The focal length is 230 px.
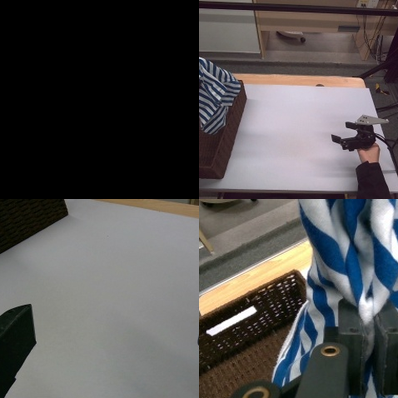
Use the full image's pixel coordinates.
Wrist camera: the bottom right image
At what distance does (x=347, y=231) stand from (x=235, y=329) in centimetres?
34.6

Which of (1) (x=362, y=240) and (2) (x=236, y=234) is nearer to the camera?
(1) (x=362, y=240)

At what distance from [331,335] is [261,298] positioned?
30.7 cm

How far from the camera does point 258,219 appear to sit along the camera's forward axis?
1684 mm

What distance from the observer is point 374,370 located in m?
0.088

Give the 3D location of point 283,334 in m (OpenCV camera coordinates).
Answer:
(-0.025, 0.067, 0.436)

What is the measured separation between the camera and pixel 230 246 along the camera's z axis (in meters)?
1.570

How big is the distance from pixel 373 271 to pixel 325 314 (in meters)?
0.038

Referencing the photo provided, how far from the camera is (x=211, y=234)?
5.504 ft

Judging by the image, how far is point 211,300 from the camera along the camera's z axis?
559 millimetres

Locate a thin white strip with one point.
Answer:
(231,320)

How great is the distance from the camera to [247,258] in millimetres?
1490

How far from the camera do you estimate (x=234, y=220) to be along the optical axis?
172.3cm

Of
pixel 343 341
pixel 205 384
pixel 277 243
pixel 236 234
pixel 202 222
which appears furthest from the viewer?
pixel 202 222

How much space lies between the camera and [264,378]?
0.393 meters

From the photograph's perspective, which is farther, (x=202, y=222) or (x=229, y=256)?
(x=202, y=222)

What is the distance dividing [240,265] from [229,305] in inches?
45.31

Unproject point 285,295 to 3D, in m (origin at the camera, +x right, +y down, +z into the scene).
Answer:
(-0.020, -0.005, 0.404)
